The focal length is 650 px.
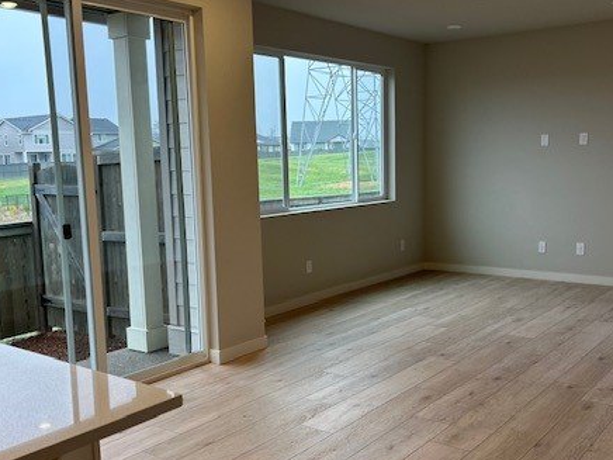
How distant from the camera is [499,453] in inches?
113

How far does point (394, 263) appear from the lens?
7.19m

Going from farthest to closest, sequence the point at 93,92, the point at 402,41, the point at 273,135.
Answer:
the point at 402,41
the point at 273,135
the point at 93,92

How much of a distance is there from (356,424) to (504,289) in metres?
3.64

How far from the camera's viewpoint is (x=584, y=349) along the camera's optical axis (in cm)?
435

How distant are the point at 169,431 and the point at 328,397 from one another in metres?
0.90

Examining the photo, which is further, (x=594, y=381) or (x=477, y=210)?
(x=477, y=210)

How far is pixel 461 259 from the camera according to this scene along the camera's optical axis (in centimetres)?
743

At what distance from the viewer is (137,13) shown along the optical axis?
3799 millimetres

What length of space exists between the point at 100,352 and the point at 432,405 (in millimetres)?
1841

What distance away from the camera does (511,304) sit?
5733 millimetres

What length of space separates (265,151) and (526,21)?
113 inches

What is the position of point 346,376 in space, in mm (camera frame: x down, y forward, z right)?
(904, 3969, 248)

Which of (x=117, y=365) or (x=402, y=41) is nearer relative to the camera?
(x=117, y=365)

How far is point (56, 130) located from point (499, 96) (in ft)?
16.4

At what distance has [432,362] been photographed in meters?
4.18

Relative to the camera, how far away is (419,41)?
7258mm

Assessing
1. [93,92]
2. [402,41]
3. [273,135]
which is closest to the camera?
[93,92]

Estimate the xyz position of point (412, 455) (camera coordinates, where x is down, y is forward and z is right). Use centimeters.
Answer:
(102, 288, 48)

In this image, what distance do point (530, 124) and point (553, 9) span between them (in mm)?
1398

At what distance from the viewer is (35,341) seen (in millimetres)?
3373

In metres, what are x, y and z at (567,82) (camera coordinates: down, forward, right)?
(-1.48, 6.47, 2.62)

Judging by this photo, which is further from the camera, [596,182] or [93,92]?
[596,182]
